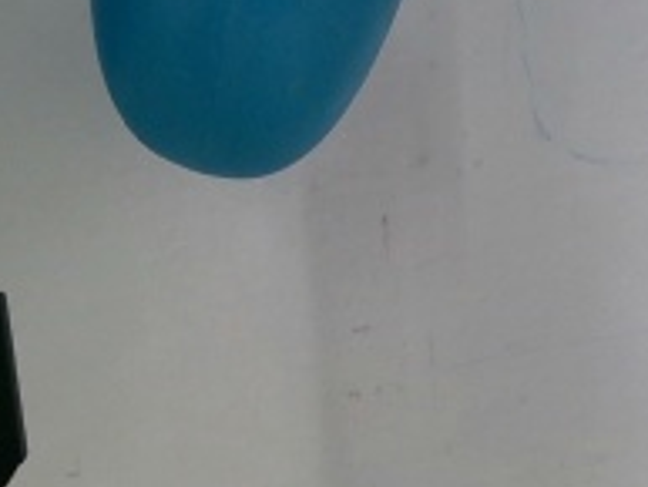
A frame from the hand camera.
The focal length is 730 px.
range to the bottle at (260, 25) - 0.11 meters
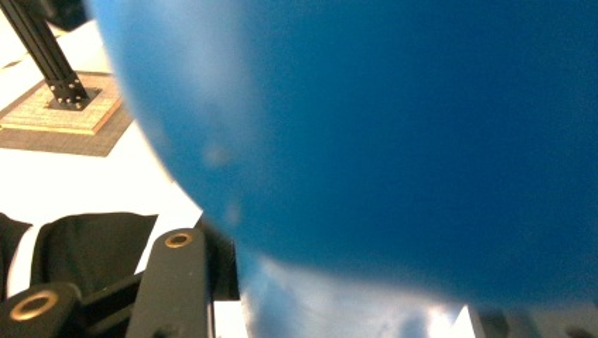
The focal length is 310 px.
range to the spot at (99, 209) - 1.03 meters
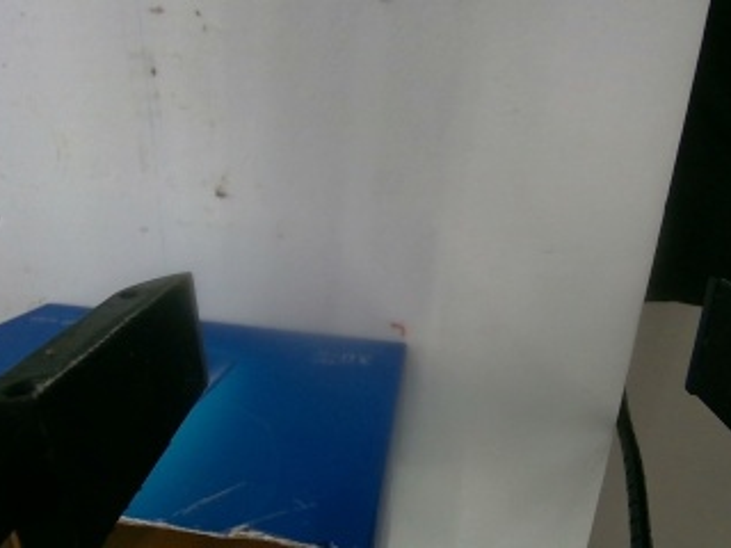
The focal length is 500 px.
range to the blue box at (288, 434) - 0.22 meters
